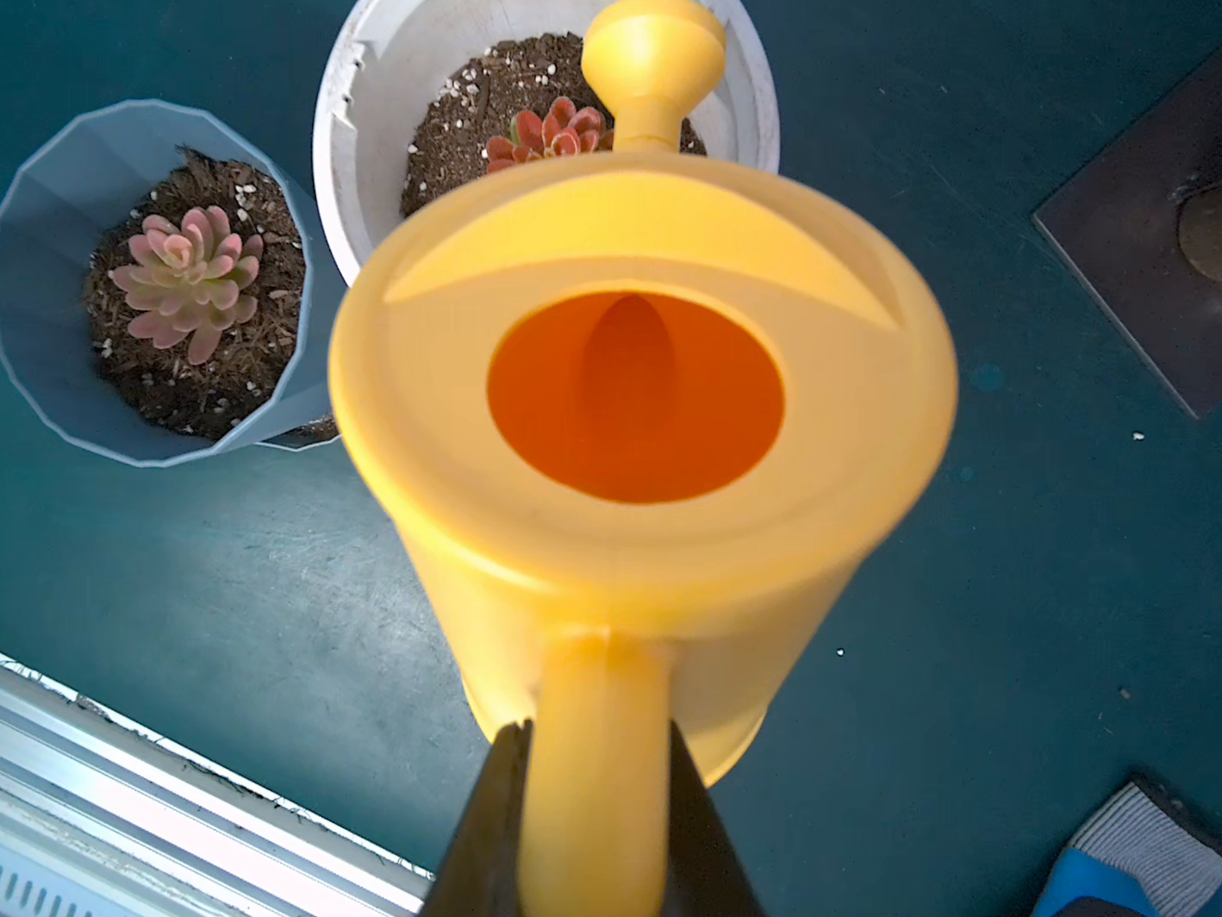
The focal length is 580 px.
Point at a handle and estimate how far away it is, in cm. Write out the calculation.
Position in the image: (595, 787)
Edges: (523, 805), (667, 809)
Size in pixels = √((667 - 523)² + (809 - 805)²) = 144 px
Real size ≈ 1.4 cm
Depth = focal length × real size / size in pixels = 580 × 1.4 / 144 = 5.6 cm
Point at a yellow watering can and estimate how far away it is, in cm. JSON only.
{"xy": [757, 356], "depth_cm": 8.7}
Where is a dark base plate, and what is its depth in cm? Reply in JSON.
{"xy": [1211, 330], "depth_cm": 34.1}
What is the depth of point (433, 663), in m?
0.368
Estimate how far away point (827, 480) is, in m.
0.070
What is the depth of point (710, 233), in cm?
9.5
